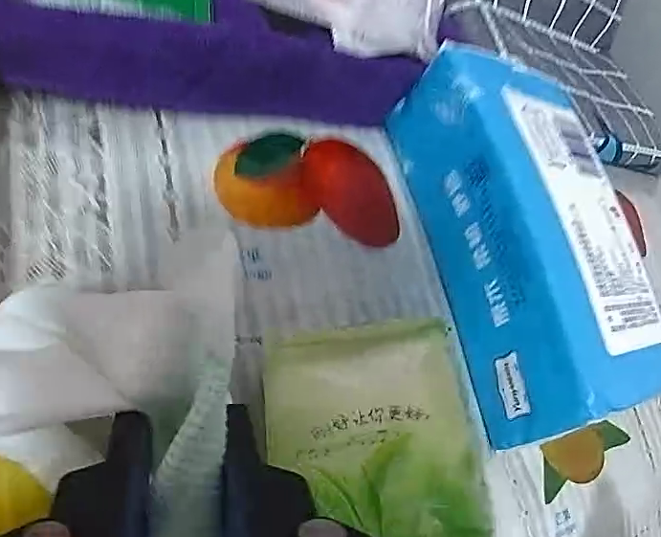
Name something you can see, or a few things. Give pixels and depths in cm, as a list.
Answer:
- green tissue packet (189, 441): 10.6 cm

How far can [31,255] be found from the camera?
0.162 m

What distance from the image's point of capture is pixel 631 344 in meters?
0.206

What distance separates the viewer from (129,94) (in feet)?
0.641

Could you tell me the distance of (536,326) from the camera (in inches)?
7.93

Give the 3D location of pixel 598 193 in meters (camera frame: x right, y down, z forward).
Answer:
(0.120, -0.032, 0.240)

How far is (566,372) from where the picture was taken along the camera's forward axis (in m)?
0.189

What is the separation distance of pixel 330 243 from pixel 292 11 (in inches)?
5.04

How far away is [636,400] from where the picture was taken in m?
0.197

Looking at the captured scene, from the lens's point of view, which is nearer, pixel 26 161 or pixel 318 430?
pixel 318 430

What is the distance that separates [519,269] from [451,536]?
10.2 centimetres

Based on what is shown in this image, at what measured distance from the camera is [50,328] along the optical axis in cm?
12.7

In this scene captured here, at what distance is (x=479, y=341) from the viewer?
0.227 meters

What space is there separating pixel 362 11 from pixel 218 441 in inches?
9.97

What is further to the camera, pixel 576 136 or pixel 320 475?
pixel 576 136

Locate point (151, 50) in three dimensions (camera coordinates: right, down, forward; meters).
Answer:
(-0.058, -0.076, 0.186)

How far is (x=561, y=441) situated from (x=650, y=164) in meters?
0.296

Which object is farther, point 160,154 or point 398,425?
point 160,154
